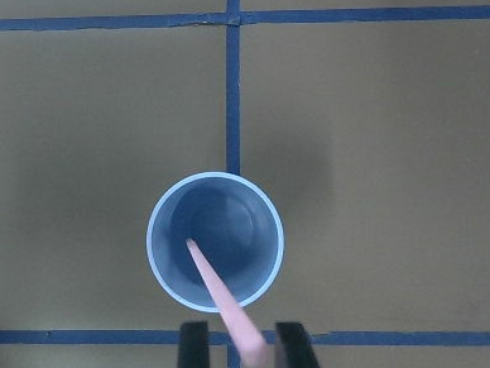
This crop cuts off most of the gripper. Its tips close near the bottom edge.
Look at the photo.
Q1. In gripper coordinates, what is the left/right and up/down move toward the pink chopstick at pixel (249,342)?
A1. right by 8 mm and down by 26 mm

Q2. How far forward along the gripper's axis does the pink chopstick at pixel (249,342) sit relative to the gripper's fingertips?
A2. 68 mm

